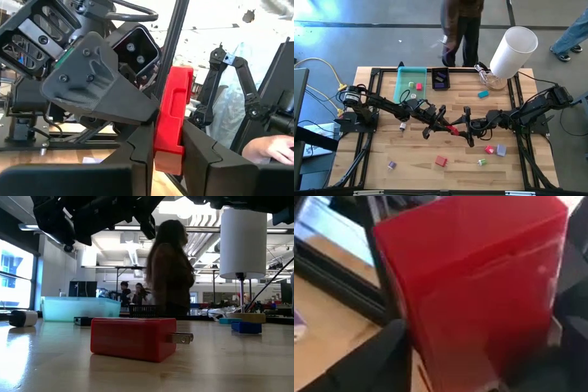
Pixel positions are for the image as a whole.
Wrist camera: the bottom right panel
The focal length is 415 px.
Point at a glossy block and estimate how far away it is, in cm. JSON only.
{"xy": [478, 288], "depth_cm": 8.2}
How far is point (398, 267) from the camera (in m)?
0.074
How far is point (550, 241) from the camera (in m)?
0.081
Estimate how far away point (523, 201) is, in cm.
8.0
